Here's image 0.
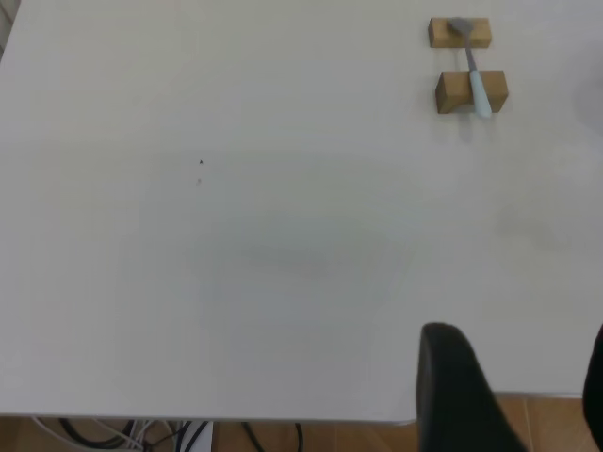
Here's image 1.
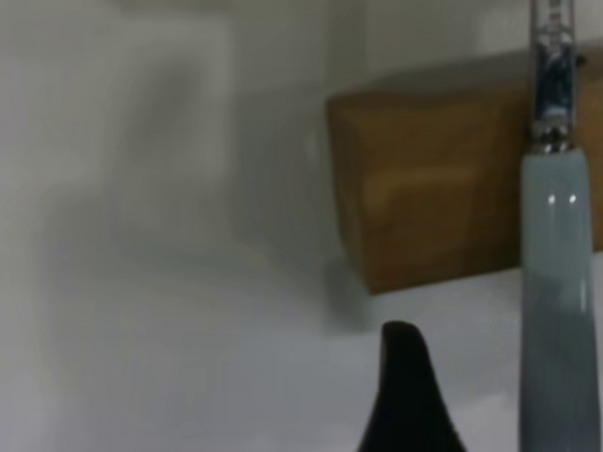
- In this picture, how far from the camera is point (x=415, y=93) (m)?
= 0.127
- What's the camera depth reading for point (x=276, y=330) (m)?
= 0.150
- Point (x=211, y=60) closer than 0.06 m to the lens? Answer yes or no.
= no
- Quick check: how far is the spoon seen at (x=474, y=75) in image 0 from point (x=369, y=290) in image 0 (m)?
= 0.232
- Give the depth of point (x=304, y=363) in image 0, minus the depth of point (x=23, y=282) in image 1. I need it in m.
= 0.336
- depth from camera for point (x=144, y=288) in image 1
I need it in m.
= 0.142
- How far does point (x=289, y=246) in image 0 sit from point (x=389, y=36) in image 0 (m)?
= 0.273
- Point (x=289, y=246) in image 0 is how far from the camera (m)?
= 0.520
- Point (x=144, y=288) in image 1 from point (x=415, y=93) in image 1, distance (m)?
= 0.079
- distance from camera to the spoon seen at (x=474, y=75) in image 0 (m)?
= 0.553
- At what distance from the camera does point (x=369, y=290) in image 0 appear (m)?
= 0.502
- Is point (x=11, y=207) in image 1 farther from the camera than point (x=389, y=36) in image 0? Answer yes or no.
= no
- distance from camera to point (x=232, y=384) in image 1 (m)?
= 0.154
